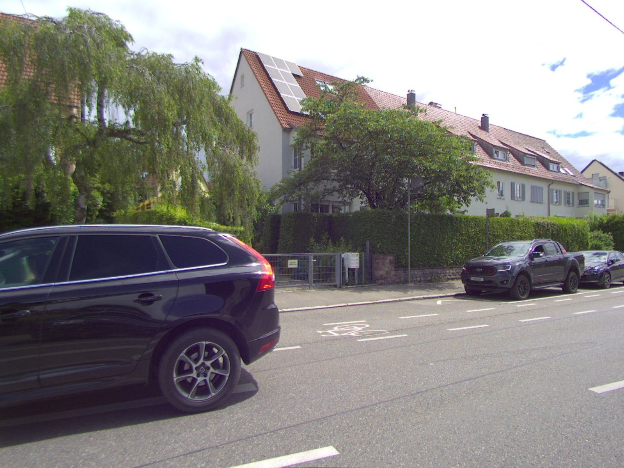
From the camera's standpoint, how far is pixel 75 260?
3548 millimetres

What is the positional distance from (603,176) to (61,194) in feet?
207

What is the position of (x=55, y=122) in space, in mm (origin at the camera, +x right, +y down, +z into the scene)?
(-6723, -2811, 10190)

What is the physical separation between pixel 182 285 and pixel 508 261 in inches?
413

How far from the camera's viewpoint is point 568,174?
41578 millimetres

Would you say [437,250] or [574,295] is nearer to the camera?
[574,295]

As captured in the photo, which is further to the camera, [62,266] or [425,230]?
[425,230]

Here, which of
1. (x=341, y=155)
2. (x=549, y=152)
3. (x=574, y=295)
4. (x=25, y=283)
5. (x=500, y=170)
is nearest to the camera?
(x=25, y=283)

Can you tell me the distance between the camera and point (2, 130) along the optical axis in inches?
325

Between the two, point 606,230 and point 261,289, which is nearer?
point 261,289

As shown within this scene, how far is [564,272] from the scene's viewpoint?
1311 cm

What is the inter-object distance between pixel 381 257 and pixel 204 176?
256 inches

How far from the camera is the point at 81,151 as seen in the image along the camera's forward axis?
9.69 metres

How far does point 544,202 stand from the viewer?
37848 mm

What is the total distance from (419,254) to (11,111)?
42.5 feet

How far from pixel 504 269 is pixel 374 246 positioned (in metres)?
4.32

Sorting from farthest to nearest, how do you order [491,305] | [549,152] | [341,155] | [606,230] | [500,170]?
1. [549,152]
2. [500,170]
3. [606,230]
4. [341,155]
5. [491,305]

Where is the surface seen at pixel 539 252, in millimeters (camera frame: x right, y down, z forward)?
(7338, 580, 12277)

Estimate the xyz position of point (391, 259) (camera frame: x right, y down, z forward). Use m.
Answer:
(2.89, 0.91, 13.91)

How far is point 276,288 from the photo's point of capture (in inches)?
152

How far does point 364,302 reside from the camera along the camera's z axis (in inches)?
400

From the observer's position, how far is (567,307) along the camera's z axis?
9.16 metres

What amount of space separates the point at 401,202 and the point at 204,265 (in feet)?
47.2
